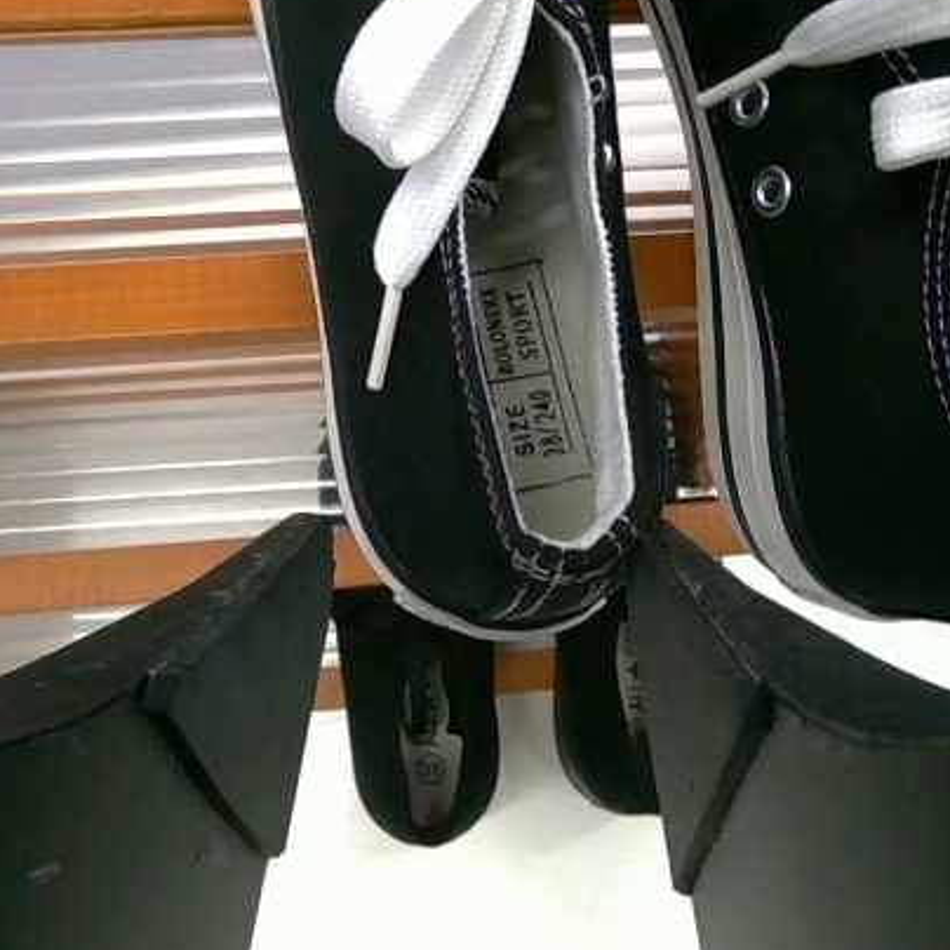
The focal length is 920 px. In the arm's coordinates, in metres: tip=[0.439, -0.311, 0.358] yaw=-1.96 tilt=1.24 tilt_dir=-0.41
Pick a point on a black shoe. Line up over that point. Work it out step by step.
Black shoe: pixel (419, 680)
Spot straight below the gripper: (476, 529)
Offset right in the image ≈ -0.015 m
Offset up in the image ≈ -0.003 m
Image right, in the arm's axes = (cos(yaw), sin(yaw)) = (cos(-1.96), sin(-1.96)) = (-0.379, -0.925)
Image up, in the arm's axes = (-sin(yaw), cos(yaw)) = (0.925, -0.379)
Move = offset right · image right + offset up · image up = -0.015 · (-0.379, -0.925) + (-0.003) · (0.925, -0.379) = (0.003, 0.015) m
Goal = tip + move = (0.439, -0.311) + (0.003, 0.015) = (0.442, -0.296) m
Distance to move = √(0.003² + 0.015²) = 0.015 m
Lined up already (within 0.02 m)? 0.015 < 0.02, so yes
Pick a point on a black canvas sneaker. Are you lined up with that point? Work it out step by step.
Black canvas sneaker: pixel (920, 445)
Spot straight below the gripper: (476, 529)
Offset right in the image ≈ 0.074 m
Offset up in the image ≈ 0.013 m
Image right, in the arm's axes = (cos(yaw), sin(yaw)) = (cos(-1.96), sin(-1.96)) = (-0.379, -0.925)
Image up, in the arm's axes = (-sin(yaw), cos(yaw)) = (0.925, -0.379)
Move = offset right · image right + offset up · image up = 0.074 · (-0.379, -0.925) + 0.013 · (0.925, -0.379) = (-0.016, -0.073) m
Goal = tip + move = (0.439, -0.311) + (-0.016, -0.073) = (0.423, -0.384) m
Distance to move = √((-0.016)² + (-0.073)²) = 0.075 m
Lined up (within 0.02 m)? 0.075 ≥ 0.02, so no
